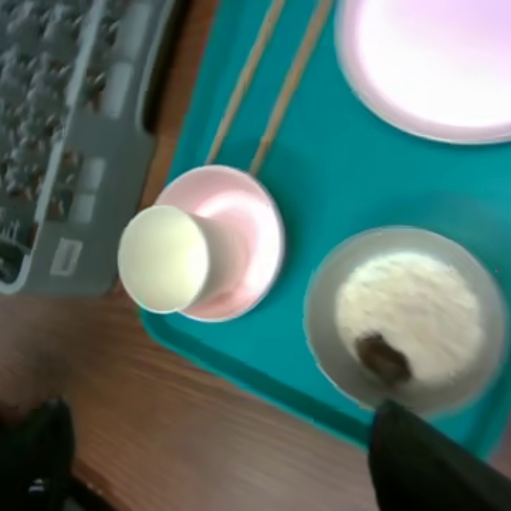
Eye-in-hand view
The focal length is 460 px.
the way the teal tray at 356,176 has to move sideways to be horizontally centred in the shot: left.
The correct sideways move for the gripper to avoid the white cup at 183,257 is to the right.
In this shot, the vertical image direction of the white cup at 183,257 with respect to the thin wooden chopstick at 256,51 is down.
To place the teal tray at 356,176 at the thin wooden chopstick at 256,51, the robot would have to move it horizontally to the left in the image.
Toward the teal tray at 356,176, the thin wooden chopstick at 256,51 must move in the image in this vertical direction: down.
